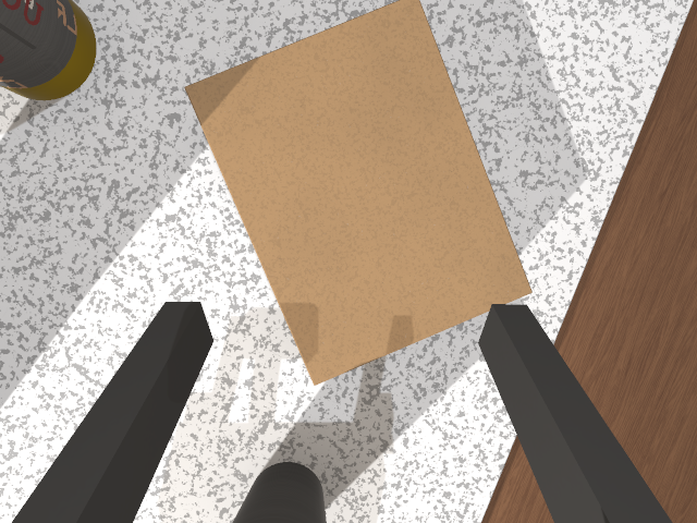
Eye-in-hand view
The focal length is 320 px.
<question>When you look at this picture and think about how far things are from the camera, which would you say is nearer, the box @ <361, 187> or the spot at <206, 35>?</question>
<answer>The box @ <361, 187>.</answer>
<question>Using depth, how far is the spot at <661, 201> from the box @ <361, 187>? (in metres)</question>
<answer>1.54 m.</answer>
<question>What's the depth to the spot at <672, 133>? (in metres)</question>
<answer>1.17 m.</answer>
<question>what depth is the spot at <505, 199> at
(in metres)</question>
<answer>0.21 m.</answer>
<question>What is the Euclidean distance between the spot at <206, 35> and the spot at <668, 55>? (in metres)</question>
<answer>0.30 m.</answer>
